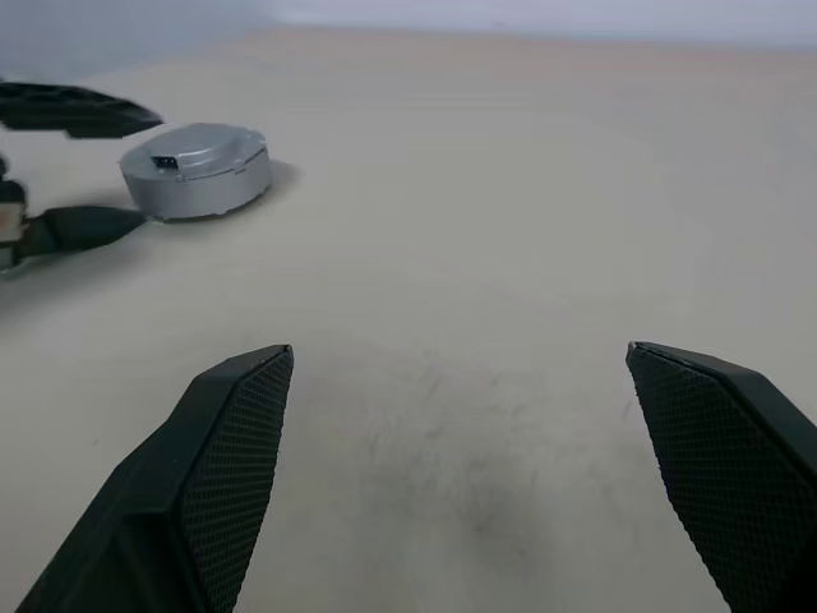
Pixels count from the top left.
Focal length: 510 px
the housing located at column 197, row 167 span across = 81 millimetres
